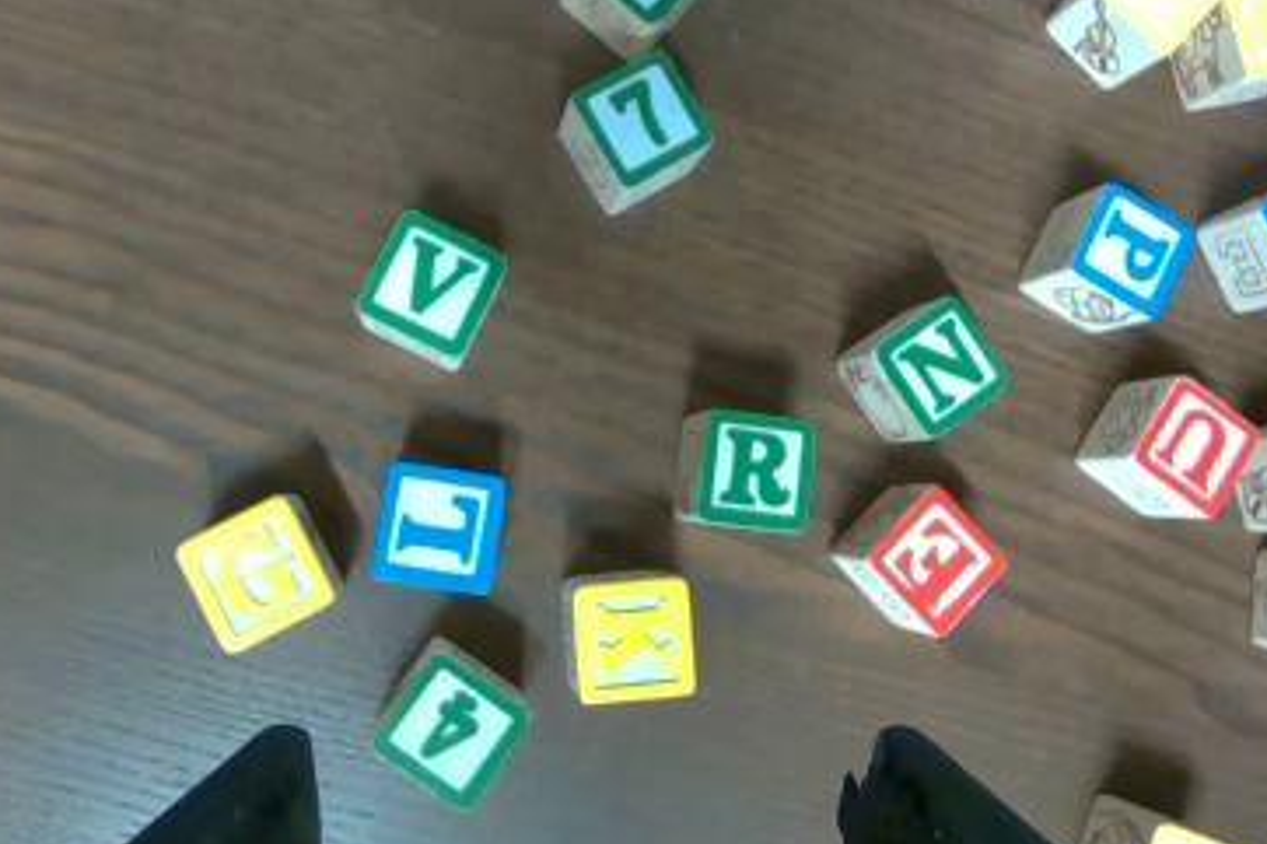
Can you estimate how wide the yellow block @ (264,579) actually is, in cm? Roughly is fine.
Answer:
In reality, the yellow block @ (264,579) is 3 centimeters wide.
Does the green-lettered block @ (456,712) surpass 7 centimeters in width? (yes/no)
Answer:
No
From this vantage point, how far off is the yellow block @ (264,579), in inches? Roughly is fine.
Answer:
The yellow block @ (264,579) has a depth from the camera of 11 inches.
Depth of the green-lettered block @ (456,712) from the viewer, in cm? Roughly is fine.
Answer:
In camera coordinates, the green-lettered block @ (456,712) has a depth of 28 centimeters.
